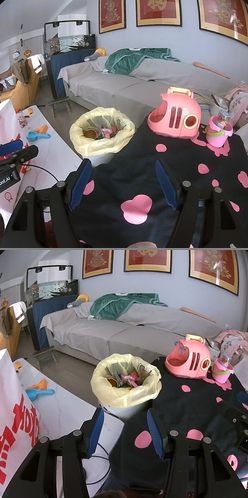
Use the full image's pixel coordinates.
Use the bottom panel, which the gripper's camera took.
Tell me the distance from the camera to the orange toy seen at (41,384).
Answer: around 49.0 centimeters
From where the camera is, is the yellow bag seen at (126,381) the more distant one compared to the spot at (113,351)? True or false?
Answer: false
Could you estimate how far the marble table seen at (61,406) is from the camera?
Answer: around 43.4 centimeters
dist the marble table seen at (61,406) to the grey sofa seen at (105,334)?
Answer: around 84.6 centimeters
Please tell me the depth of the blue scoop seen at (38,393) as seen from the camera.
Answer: around 44.9 centimeters
